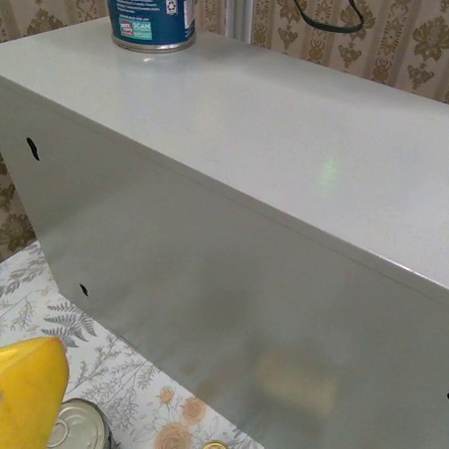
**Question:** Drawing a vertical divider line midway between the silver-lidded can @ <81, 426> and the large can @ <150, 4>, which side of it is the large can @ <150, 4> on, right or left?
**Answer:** Right

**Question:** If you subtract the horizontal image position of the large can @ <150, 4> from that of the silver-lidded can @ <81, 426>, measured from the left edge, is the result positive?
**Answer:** No

